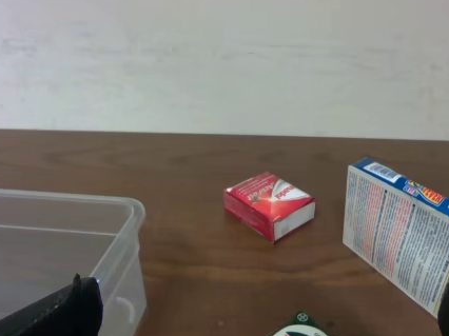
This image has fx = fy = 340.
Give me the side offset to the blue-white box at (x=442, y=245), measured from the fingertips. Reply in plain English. Lining my fingers up with the blue-white box at (x=442, y=245) takes a sideways move of 13.0 cm right.
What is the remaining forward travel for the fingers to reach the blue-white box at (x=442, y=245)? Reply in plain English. Measured along the approach axis, the fingertips are short of the blue-white box at (x=442, y=245) by 14.6 cm.
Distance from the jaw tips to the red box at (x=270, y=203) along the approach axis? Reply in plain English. The remaining forward travel before the fingers are even with the red box at (x=270, y=203) is 25.8 cm.
